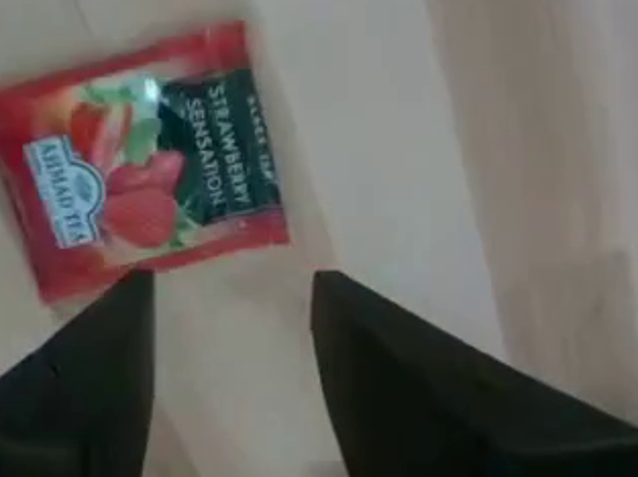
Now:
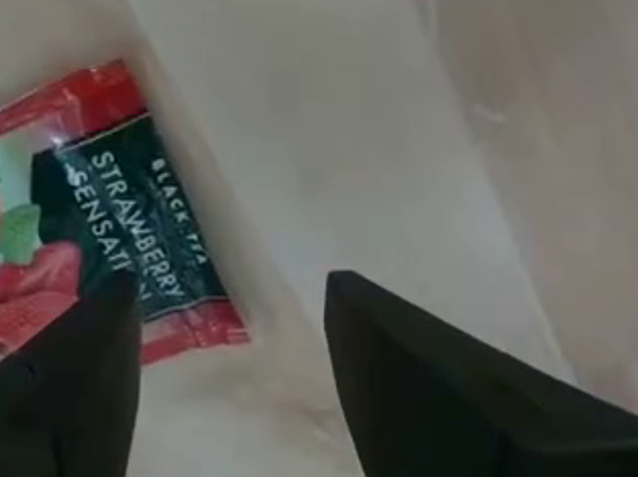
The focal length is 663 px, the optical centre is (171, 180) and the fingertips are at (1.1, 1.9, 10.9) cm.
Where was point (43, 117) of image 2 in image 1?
[178, 56]
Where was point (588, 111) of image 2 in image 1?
[519, 99]
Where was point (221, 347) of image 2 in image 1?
[268, 247]
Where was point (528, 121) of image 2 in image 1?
[482, 103]
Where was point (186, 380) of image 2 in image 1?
[236, 275]
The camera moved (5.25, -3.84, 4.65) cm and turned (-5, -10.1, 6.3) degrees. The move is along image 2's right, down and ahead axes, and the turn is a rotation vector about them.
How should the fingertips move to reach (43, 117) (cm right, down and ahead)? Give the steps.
Match in image 1: (178, 56)
Lens distortion: small
Corrected for the turn = (178, 56) rotated by (5, 10.1, -6.3) degrees = (280, -14)
Disparity in x = 280 - 43 = 237 px
Pixels from centre = 280 - 171 = 109 px
Depth = (focal length * move right - pixels from centre * move ahead) / disparity = (663 * 5.25 - 109 * 4.65) / 237 = (3480.75 - 506.85) / 237 = 2973.9 / 237 = 12.5 cm
Right of the camera = (x - centre x) * depth / focal length = (43 - 171) * 12.5 / 663 = -2.4 cm
Down from the camera = (y - centre y) * depth / focal length = (117 - 180) * 12.5 / 663 = -1.2 cm
Offset = (right, down, depth) - fingertips = (-2.4, -1.2, 12.5) - (1.1, 1.9, 10.9) = (-3.5, -3.1, 1.6) cm
Between the fingers? no
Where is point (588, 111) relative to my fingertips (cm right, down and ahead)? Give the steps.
Match in image 1: (519, 99)
Lens distortion: small
Corrected for the turn = (519, 99) rotated by (5, 10.1, -6.3) degrees = (677, -24)
Disparity in y = -24 - 111 = -135 px
Pixels from centre = -24 - 180 = -204 px
Depth = (focal length * move down - pixels from centre * move ahead) / disparity = (663 * (-3.84) - (-204) * 4.65) / (-135) = (-2545.92 - (-948.6)) / (-135) = -1597.32 / (-135) = 11.8 cm
Right of the camera = (x - centre x) * depth / focal length = (588 - 171) * 11.8 / 663 = 7.4 cm
Down from the camera = (y - centre y) * depth / focal length = (111 - 180) * 11.8 / 663 = -1.2 cm
Offset = (right, down, depth) - fingertips = (7.4, -1.2, 11.8) - (1.1, 1.9, 10.9) = (6.3, -3.1, 0.9) cm
Between the fingers? no
